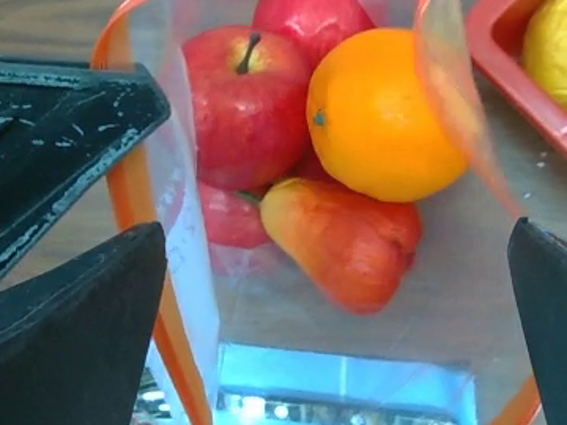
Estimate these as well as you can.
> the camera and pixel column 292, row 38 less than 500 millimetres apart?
Yes
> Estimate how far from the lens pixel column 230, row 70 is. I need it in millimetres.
Its depth is about 289 millimetres.
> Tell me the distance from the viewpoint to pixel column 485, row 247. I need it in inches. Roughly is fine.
Roughly 14 inches.
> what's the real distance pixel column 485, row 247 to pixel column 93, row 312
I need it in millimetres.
The distance is about 293 millimetres.
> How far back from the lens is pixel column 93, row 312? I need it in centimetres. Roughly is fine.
11 centimetres from the camera.
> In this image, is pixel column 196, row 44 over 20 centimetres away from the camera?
Yes
